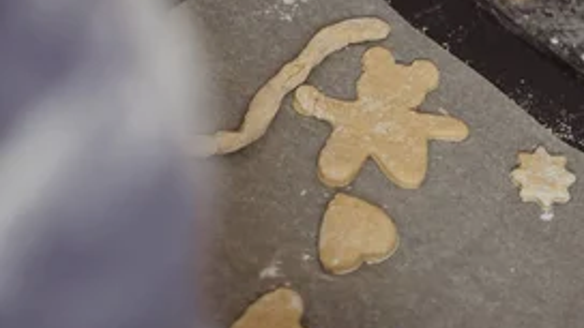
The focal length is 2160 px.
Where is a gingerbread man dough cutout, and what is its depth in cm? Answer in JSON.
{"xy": [381, 123], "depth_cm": 145.5}
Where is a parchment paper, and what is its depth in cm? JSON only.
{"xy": [445, 226], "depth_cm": 142.5}
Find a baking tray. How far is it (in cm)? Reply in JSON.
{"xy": [572, 116], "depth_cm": 149.7}
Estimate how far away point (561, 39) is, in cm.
156.6
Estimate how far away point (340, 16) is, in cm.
151.3
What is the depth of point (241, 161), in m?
1.437
